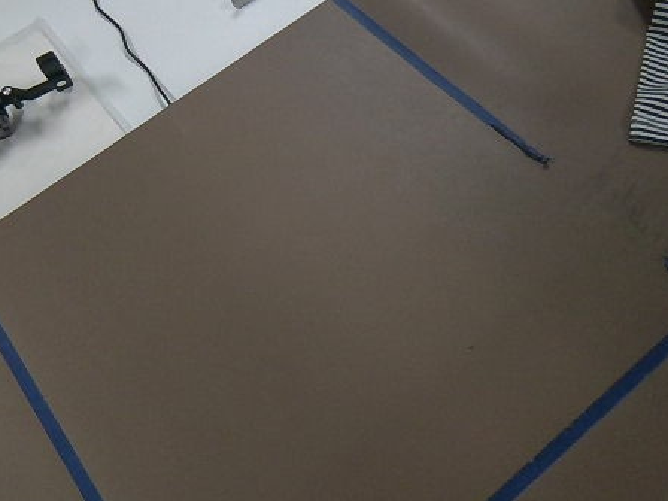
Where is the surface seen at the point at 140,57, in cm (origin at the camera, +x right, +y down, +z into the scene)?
(-21.6, -21.7, 76.0)

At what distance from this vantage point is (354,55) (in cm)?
60.4

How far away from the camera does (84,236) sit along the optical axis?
0.544 metres

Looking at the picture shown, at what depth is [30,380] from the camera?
49.4 cm

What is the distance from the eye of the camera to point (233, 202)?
548 mm

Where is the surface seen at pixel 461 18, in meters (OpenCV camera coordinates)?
(0.112, -0.204, 0.614)

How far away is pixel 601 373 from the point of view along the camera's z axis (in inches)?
18.59

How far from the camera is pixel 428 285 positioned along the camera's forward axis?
19.95 inches

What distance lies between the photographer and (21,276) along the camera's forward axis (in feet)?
1.746

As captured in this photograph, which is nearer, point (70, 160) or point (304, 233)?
point (304, 233)

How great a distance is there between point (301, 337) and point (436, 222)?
13.4 cm

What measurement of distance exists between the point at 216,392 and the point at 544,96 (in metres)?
0.348

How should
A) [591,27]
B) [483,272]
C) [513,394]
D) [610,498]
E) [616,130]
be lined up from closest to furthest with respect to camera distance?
[610,498] < [513,394] < [483,272] < [616,130] < [591,27]

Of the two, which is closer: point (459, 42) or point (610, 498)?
point (610, 498)

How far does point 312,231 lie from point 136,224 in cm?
14.2

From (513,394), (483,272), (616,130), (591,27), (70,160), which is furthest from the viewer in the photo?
(70,160)

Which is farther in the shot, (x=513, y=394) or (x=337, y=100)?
(x=337, y=100)

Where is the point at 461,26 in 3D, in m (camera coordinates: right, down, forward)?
(0.111, -0.196, 0.609)

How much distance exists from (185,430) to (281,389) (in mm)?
71

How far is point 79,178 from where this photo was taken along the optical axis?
56.9 cm

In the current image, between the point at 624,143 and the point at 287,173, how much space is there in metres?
0.260

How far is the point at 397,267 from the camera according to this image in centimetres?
51.5

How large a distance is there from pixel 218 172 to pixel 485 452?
0.957 ft
